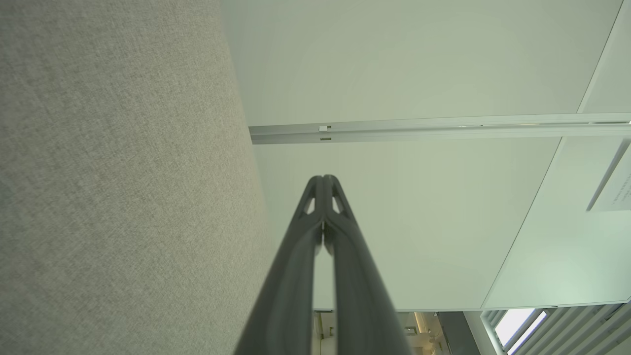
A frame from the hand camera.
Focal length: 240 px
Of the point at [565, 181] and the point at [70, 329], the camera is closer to the point at [70, 329].
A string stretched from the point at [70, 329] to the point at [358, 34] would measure 61 centimeters.
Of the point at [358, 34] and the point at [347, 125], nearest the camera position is the point at [358, 34].
